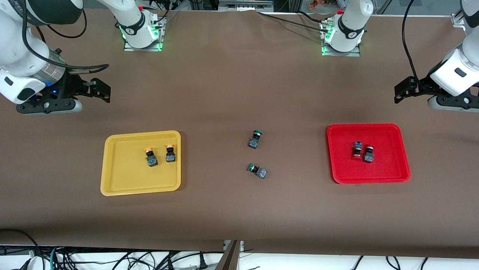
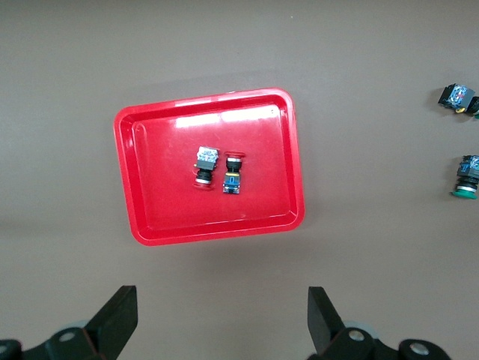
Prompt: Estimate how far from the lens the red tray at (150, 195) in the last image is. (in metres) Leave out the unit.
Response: 0.575

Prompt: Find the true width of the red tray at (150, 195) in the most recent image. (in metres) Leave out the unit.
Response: 0.332

